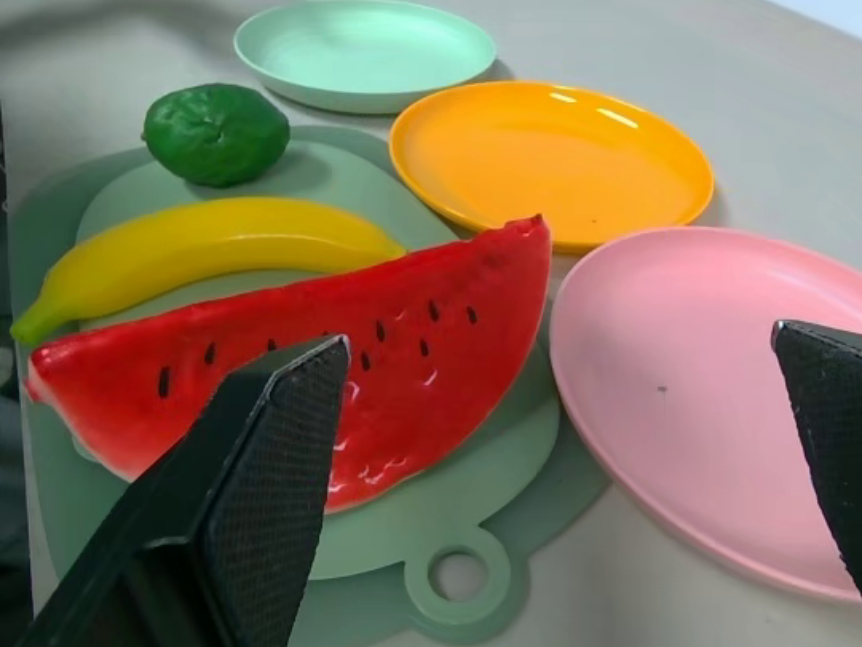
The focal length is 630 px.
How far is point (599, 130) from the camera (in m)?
0.433
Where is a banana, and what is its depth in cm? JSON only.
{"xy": [171, 248], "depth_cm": 26.8}
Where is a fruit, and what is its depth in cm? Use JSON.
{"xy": [217, 136], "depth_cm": 31.9}
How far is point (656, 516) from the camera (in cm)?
21.2
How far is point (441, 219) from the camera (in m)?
0.340
